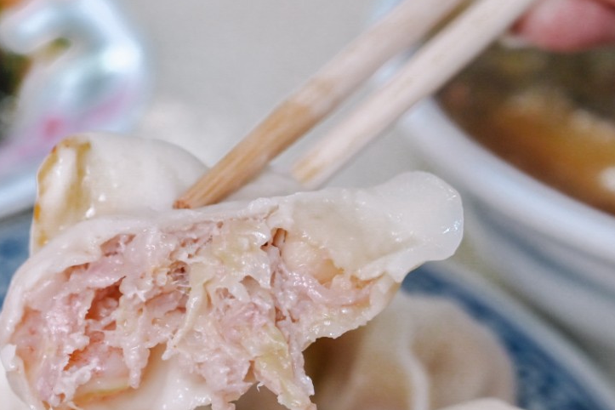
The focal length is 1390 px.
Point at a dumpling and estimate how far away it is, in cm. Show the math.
Location: (208, 304)
Edge pixels: (7, 370), (461, 216)
Size in pixels = √((461 - 7)² + (370 - 216)²) = 479 px
True size ≈ 5.5 cm
Depth = focal length · true size / size in pixels = 1390 · 5.5 / 479 = 16.0 cm
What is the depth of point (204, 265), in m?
0.159
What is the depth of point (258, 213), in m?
0.159
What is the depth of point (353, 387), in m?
0.201
